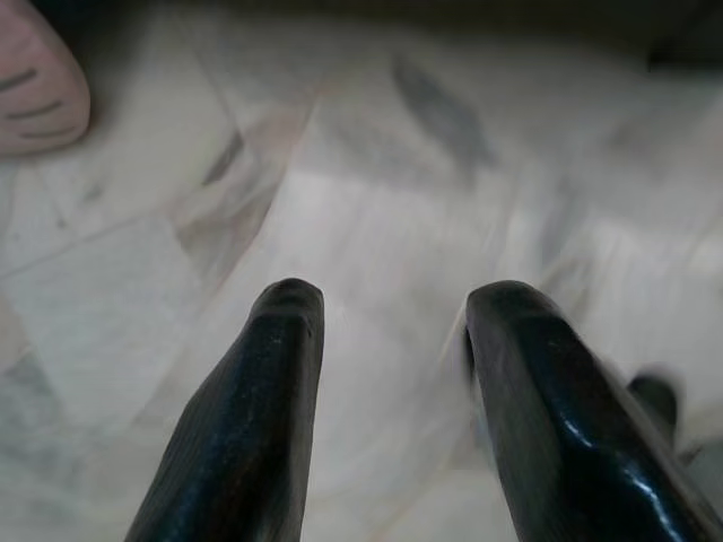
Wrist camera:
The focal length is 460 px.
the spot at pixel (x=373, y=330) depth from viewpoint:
654 mm.
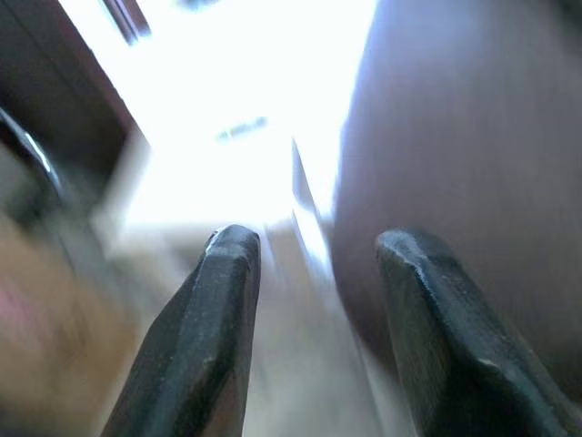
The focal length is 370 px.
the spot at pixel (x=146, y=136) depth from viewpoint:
875 mm.
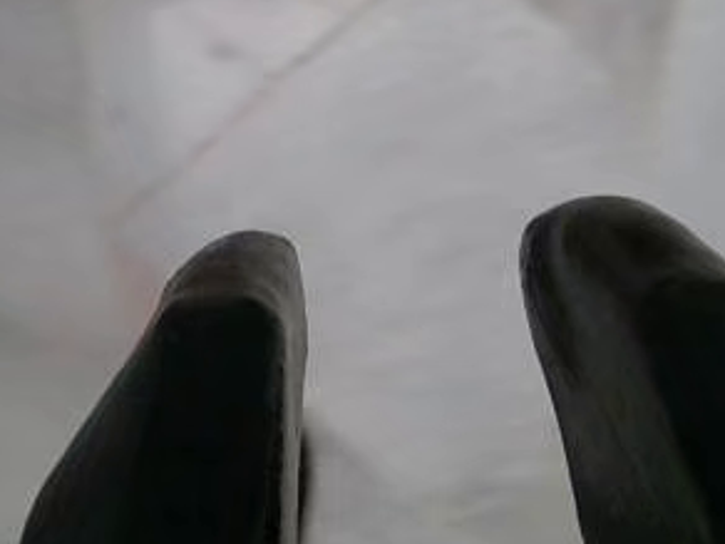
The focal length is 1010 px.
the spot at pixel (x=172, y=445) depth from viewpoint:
62 mm.
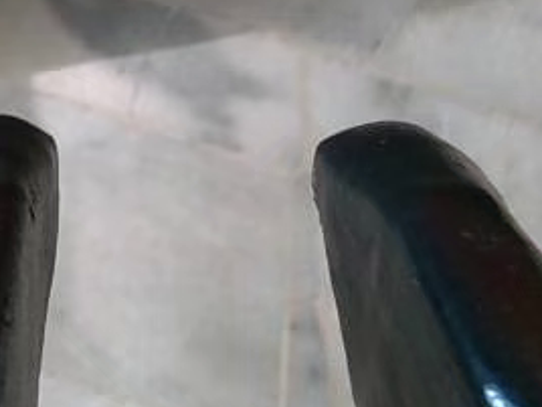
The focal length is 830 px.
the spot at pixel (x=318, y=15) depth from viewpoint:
692 mm.
